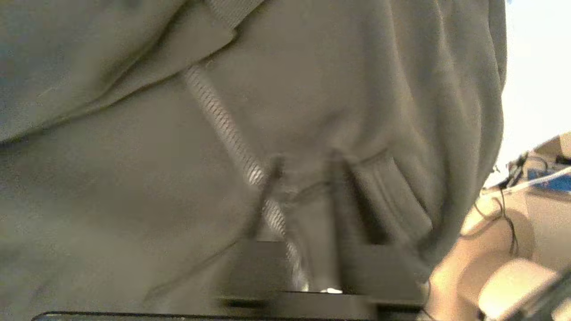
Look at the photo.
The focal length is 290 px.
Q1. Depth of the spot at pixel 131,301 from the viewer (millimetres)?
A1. The depth is 180 millimetres.

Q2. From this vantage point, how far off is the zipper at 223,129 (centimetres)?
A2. 18.3 centimetres, roughly.

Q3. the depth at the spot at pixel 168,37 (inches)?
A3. I'd say 6.6 inches.

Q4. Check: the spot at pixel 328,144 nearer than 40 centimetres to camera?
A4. yes

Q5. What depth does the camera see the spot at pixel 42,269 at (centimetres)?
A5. 15.6 centimetres from the camera.

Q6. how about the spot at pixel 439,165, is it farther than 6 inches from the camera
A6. yes

